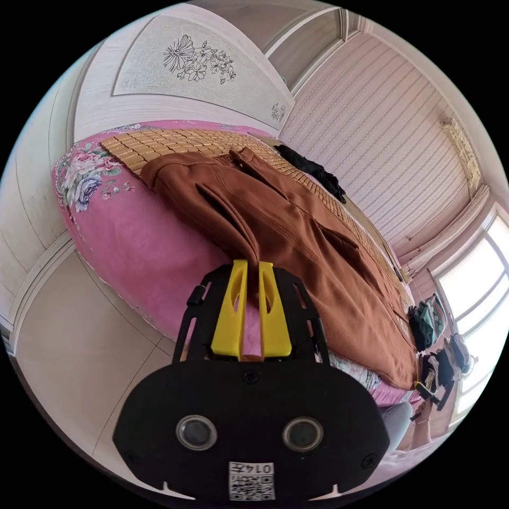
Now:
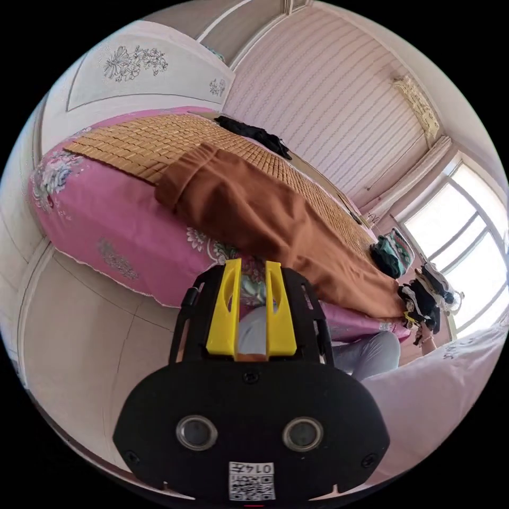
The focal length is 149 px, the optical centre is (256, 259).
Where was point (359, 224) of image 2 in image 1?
[400, 281]
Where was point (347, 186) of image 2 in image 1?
[390, 233]
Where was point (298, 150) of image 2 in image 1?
[348, 190]
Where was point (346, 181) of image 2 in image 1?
[390, 228]
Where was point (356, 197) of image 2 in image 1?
[397, 245]
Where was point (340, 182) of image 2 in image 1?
[384, 228]
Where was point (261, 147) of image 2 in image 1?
[320, 186]
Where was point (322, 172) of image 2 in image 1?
[368, 215]
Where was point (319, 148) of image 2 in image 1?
[369, 191]
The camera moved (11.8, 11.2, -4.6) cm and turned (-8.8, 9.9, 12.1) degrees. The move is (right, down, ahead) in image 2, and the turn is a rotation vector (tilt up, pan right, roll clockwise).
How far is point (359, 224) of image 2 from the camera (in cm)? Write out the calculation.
Same point in image 1: (400, 281)
Lens distortion: too large to triangulate
Estimated depth ≈ 119.9 cm
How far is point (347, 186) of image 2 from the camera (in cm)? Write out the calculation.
Same point in image 1: (390, 233)
Lens distortion: too large to triangulate
Estimated depth ≈ 196.3 cm
